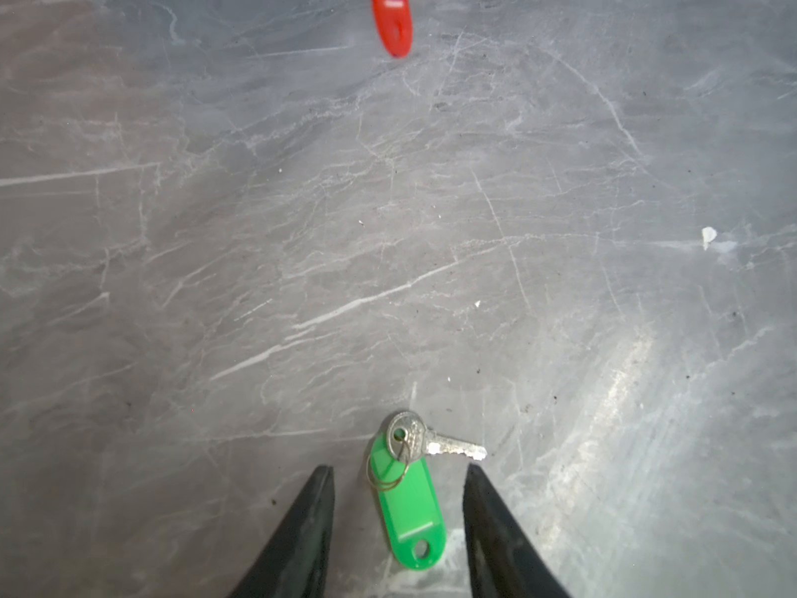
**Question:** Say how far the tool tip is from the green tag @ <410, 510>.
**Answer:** 5.0 centimetres

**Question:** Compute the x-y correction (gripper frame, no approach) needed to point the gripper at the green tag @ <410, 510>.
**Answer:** right 0.6 centimetres, then down 4.5 centimetres

